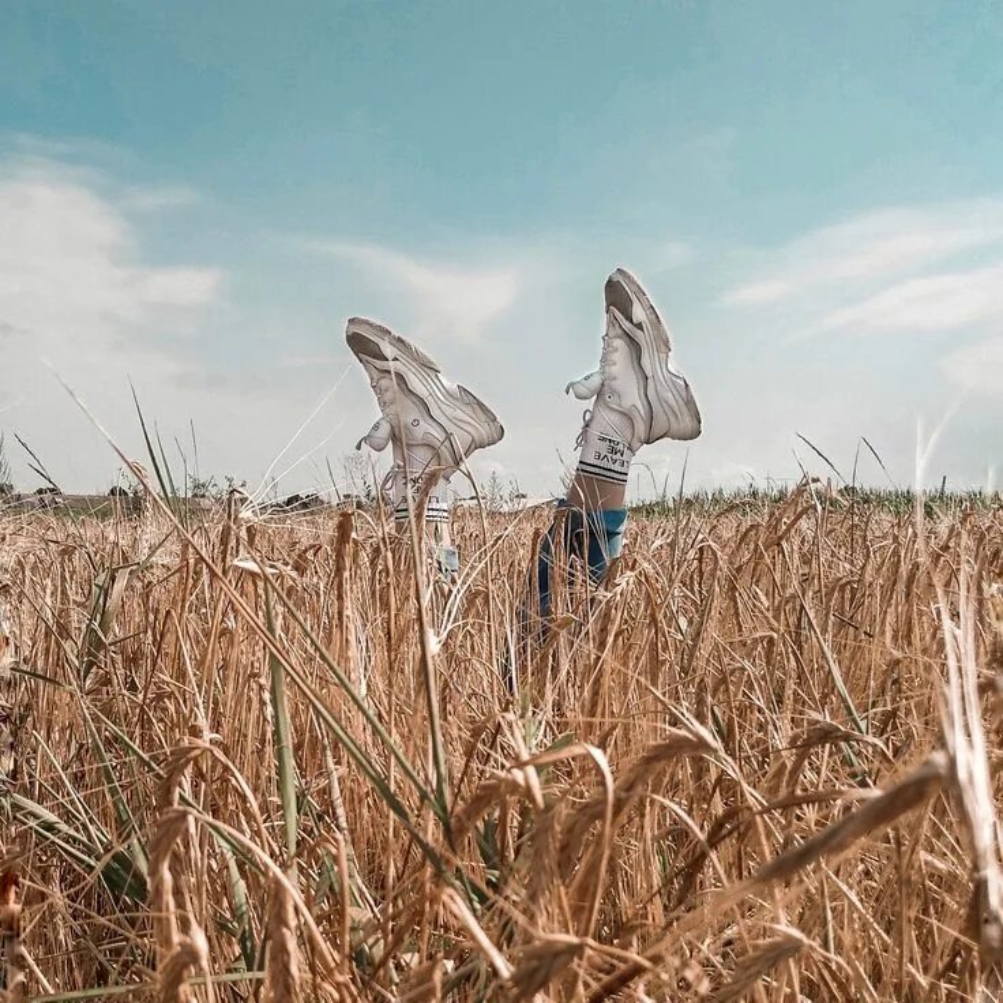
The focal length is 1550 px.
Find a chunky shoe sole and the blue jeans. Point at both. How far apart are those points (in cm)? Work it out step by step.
Chunky shoe sole: pixel (653, 359), depth ≈ 237.3 cm
Blue jeans: pixel (579, 544), depth ≈ 205.5 cm
Difference in the image plane ≈ 30.3 cm
Depth difference = 237.3 − 205.5 = 31.8 cm
Total distance = √(difference in the image plane² + depth difference²) = √(30.3² + 31.8²) = 43.9 cm
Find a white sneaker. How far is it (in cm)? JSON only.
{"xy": [419, 410], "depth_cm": 227.2}
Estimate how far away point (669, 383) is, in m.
2.349
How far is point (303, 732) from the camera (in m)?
1.413
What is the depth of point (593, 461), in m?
2.207
